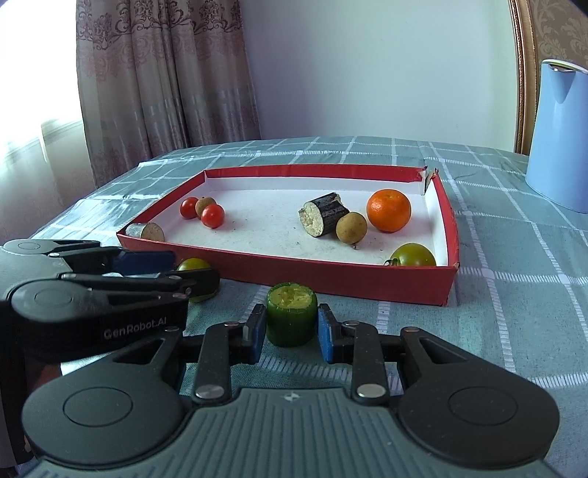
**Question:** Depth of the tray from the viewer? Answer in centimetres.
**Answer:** About 26.6 cm

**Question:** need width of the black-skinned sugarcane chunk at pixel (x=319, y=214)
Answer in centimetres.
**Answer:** About 4.6 cm

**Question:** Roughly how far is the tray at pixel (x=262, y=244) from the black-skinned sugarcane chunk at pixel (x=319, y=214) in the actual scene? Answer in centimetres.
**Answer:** About 6.3 cm

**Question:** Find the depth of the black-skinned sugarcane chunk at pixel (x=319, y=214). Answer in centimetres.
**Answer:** About 24.9 cm

